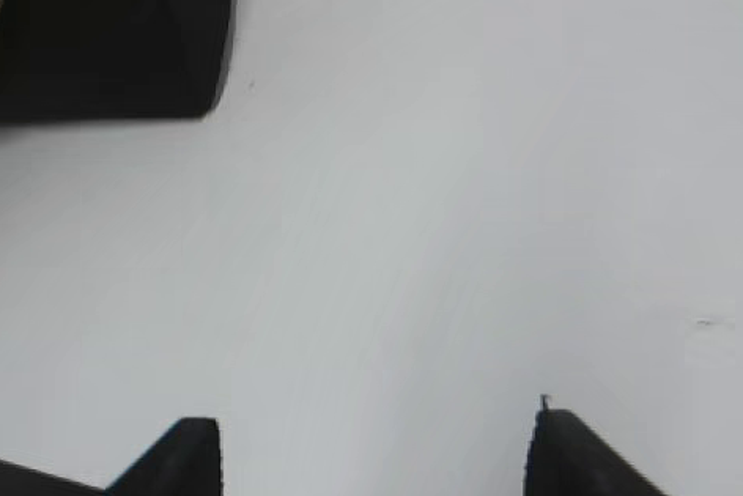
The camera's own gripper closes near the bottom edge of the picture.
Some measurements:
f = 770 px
The gripper is lined up with the black bag located at (101, 46) once it moves 13.4 centimeters left and 3.4 centimeters up.
The z-distance from the camera to the black bag located at (101, 46) is 39.4 centimeters.
